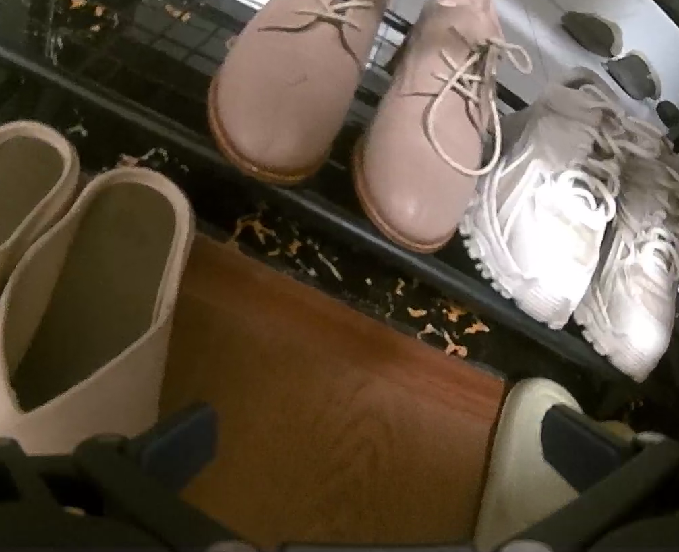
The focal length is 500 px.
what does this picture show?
A gripper over a brown wood-look surface, with pinkish lace-up shoes and white sneakers on a black ledge and beige slip-on footwear nearby.

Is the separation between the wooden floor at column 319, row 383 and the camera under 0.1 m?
no

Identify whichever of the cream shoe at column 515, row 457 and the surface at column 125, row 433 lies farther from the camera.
cream shoe at column 515, row 457

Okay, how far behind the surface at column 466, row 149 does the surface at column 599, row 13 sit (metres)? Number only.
1.003

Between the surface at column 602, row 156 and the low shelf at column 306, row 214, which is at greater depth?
surface at column 602, row 156

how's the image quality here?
a bit soft and grainy, bright spots on the right

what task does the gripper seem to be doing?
probably picking up or arranging shoes

